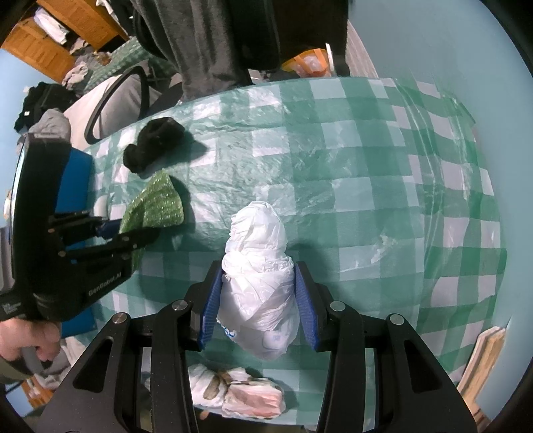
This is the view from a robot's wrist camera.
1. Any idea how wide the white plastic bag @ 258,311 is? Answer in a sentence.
I'd say 3.9 centimetres.
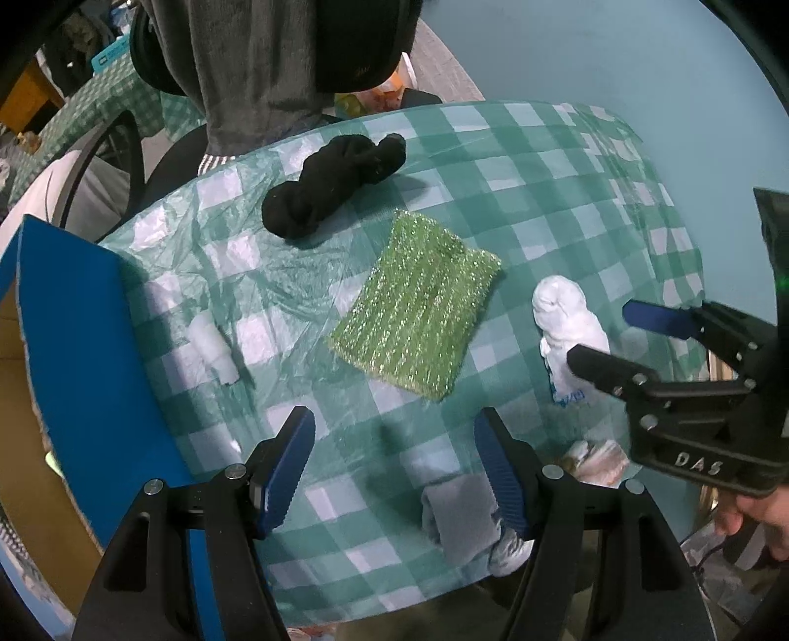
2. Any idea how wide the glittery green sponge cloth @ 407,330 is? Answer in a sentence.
I'd say 7.2 centimetres.
